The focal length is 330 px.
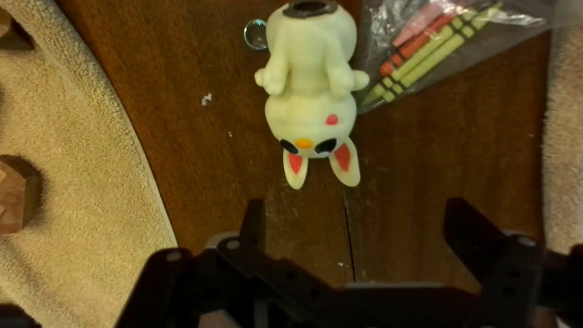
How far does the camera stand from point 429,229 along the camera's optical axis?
0.289 meters

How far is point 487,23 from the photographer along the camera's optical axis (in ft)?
0.611

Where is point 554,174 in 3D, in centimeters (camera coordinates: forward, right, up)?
(24.3, 18.9, -0.6)

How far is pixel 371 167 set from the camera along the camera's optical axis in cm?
26.5

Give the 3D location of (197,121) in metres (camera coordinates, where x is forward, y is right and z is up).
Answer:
(0.253, -0.073, 0.033)

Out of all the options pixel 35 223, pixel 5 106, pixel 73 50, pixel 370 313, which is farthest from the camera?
pixel 35 223

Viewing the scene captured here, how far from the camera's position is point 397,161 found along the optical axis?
26.1cm

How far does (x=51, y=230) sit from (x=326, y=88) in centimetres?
28.6

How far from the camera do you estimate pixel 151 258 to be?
0.355 feet

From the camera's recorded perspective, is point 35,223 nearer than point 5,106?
No

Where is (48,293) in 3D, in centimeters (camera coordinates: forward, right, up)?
(34.0, -25.0, -13.0)

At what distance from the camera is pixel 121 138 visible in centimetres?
25.4

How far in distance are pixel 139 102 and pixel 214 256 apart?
17.9 cm

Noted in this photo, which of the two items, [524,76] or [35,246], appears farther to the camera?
[35,246]

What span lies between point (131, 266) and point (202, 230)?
84mm

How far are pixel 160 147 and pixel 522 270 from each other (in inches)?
9.72

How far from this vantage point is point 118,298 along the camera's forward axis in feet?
1.137

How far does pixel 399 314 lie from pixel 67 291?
381 mm

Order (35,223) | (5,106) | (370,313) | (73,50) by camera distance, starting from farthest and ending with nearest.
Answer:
(35,223) > (5,106) > (73,50) > (370,313)

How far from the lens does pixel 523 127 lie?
9.48 inches

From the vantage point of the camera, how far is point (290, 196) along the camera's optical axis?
0.282 m

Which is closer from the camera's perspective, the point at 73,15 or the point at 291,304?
the point at 291,304

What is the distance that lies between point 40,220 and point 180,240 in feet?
0.406
